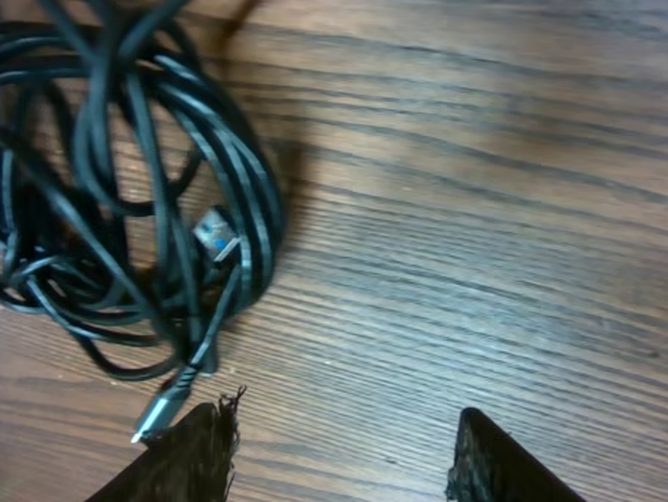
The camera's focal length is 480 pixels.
Which one is closer up, point (115,53) or point (148,400)? point (115,53)
the depth at point (251,149) in mm? about 120mm
quick check: point (241,406) or point (155,67) closer to cam? point (155,67)
Determine the distance from point (115,53) to point (335,451). In mm, please. about 158mm
Is it more than 50mm from the camera to point (432,93)? (Y/N) Y
what depth is point (335,451) at
In mm, please. about 192mm
